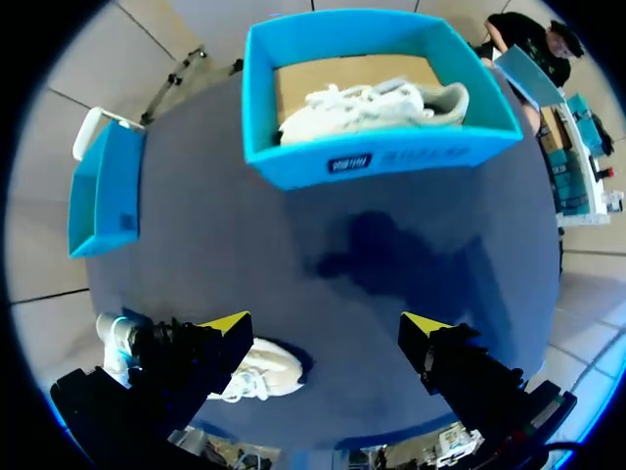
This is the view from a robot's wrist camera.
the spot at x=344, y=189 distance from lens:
319 mm
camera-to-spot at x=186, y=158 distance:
341 mm
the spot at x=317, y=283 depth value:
324 mm
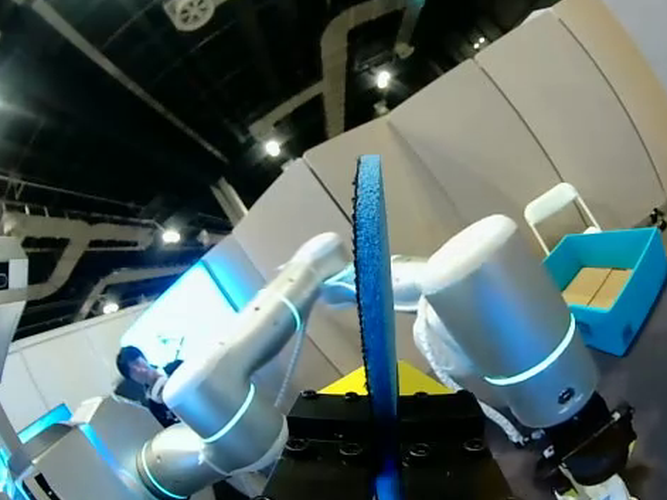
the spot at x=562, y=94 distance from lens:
1413 mm
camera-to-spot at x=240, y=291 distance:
2035 mm
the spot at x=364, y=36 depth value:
4299 mm
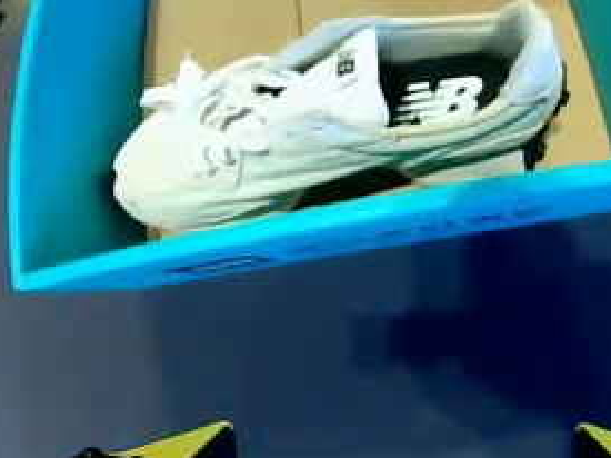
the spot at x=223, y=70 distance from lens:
252 mm
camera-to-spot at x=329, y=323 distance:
317 mm
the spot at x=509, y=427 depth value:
274 mm
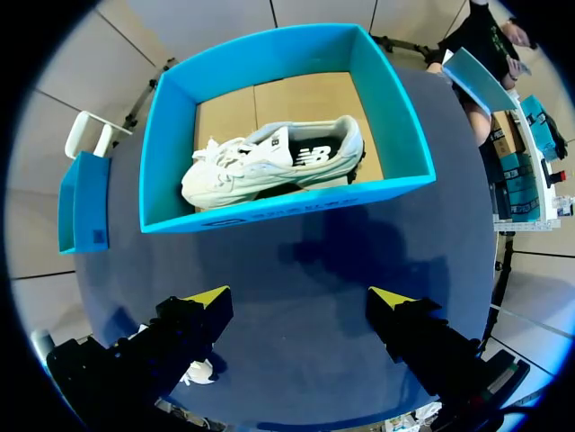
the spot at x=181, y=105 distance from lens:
278 mm
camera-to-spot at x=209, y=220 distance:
198 mm
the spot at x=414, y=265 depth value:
296 mm
